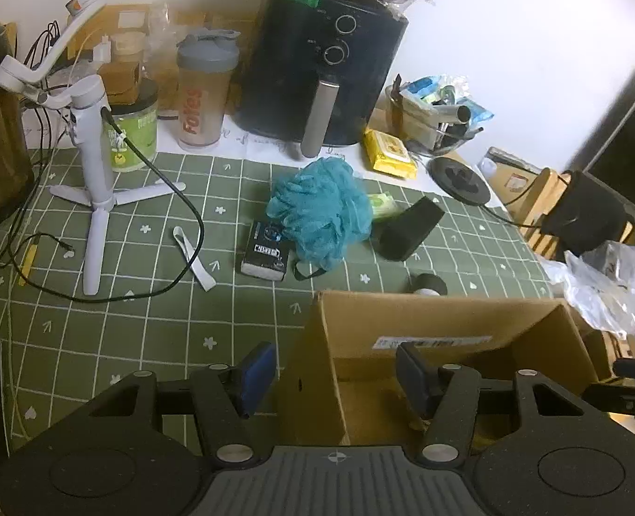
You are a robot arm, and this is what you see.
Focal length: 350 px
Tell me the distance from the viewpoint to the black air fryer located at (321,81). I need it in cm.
47.3 cm or so.

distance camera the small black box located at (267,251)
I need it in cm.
40.2 cm from the camera.

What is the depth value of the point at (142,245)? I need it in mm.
About 391 mm from the camera.

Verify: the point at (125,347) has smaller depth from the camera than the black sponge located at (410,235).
Yes

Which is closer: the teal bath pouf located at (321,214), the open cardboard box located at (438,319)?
The open cardboard box is in front.

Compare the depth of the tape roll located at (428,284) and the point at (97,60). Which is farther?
The point at (97,60), by depth.

